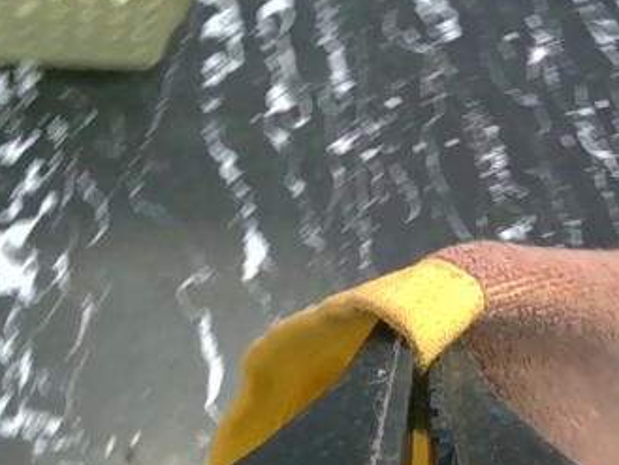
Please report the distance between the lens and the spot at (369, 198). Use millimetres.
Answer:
511mm
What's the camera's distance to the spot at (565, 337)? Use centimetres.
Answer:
16cm
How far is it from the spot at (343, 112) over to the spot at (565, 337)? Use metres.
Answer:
0.39m
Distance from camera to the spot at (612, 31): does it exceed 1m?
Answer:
no
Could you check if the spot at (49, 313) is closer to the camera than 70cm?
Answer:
yes
